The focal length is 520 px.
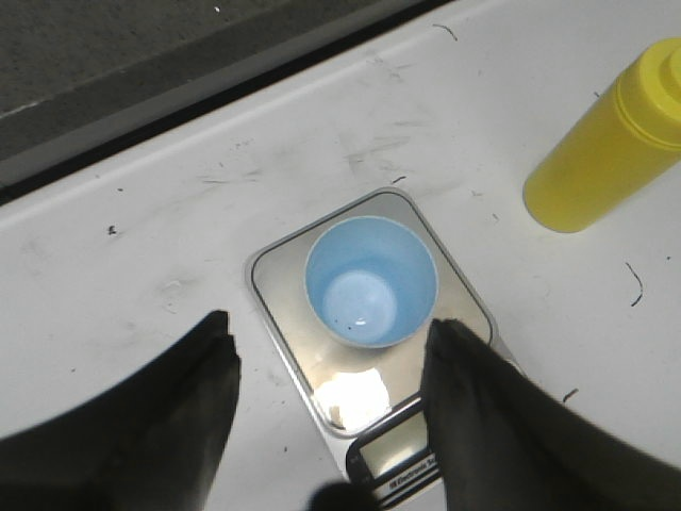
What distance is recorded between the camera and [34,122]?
35.5 cm

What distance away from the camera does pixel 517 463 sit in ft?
0.255

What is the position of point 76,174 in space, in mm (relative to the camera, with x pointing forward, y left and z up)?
(431, 217, 47)

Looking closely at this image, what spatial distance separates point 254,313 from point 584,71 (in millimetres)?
376

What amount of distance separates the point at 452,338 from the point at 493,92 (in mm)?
421

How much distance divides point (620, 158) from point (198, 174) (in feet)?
1.025

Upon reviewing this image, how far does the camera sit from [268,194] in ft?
1.421

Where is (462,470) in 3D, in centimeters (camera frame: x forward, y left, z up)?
(9.7, -2.2, -4.4)

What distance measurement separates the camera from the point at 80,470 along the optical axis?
2.40 inches

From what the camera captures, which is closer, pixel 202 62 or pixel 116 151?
pixel 202 62

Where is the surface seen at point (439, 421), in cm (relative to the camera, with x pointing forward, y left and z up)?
(11.0, -2.1, -3.9)

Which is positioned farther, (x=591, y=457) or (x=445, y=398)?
(x=445, y=398)

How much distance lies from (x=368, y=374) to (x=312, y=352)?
0.040m

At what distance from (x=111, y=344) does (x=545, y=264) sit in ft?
1.118

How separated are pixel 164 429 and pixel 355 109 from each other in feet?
1.359

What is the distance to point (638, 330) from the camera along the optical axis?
409 mm

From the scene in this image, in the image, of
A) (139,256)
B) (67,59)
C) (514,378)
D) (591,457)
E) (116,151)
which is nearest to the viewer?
(591,457)

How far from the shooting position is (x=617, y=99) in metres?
0.307

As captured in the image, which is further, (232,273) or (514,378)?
(232,273)

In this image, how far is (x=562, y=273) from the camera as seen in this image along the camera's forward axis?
42.3cm

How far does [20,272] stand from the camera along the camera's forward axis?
0.401 meters

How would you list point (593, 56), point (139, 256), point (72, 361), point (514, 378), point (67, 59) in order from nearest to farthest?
point (514, 378) → point (67, 59) → point (72, 361) → point (139, 256) → point (593, 56)

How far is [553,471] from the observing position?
6.8cm
